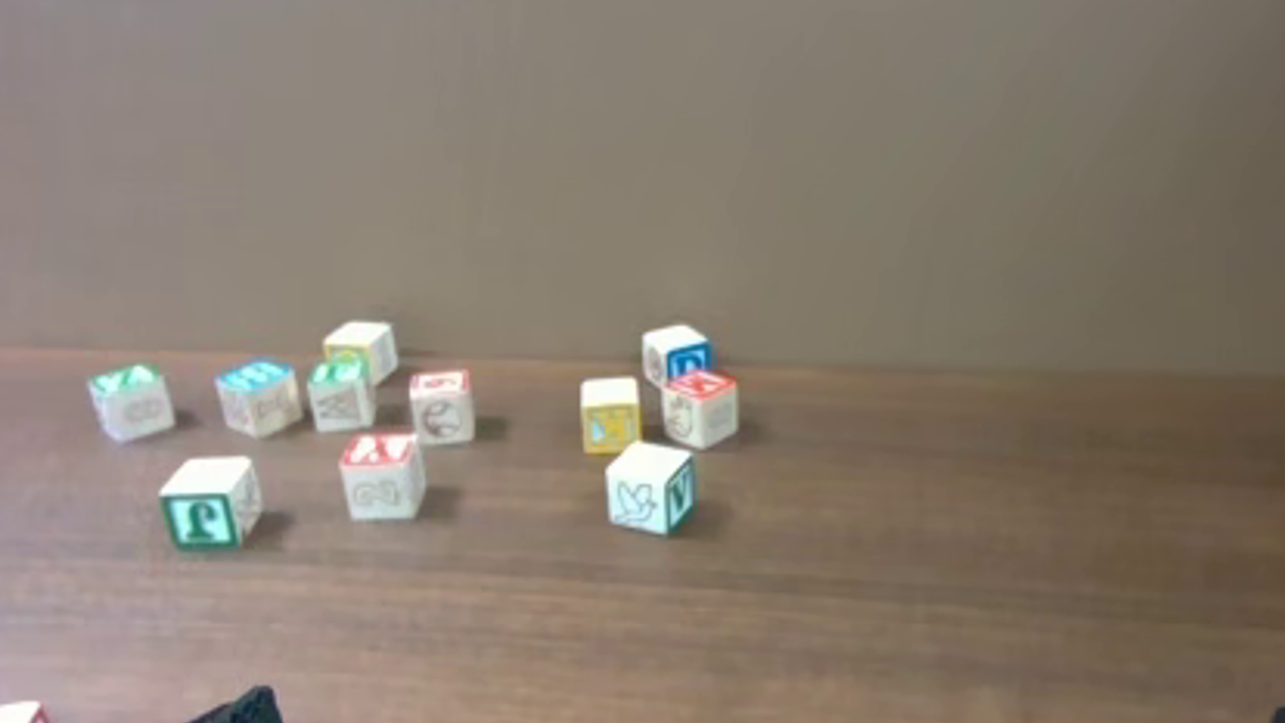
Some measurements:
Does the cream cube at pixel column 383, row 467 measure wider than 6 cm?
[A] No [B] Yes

A

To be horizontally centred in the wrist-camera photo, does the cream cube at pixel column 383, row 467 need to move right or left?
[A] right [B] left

A

